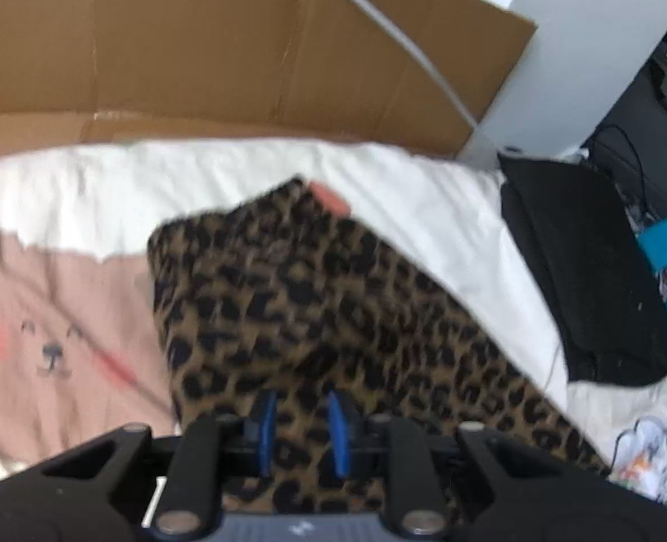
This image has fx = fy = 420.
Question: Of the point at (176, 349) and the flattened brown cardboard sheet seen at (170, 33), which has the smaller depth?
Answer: the point at (176, 349)

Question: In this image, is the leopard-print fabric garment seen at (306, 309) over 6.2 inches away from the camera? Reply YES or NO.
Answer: YES

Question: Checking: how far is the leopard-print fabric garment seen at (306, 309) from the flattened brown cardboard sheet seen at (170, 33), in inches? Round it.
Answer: 13 inches

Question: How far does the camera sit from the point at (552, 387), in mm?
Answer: 333 millimeters

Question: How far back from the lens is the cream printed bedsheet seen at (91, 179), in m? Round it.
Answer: 0.32 meters

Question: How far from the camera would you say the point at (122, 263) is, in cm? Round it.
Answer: 28 centimeters

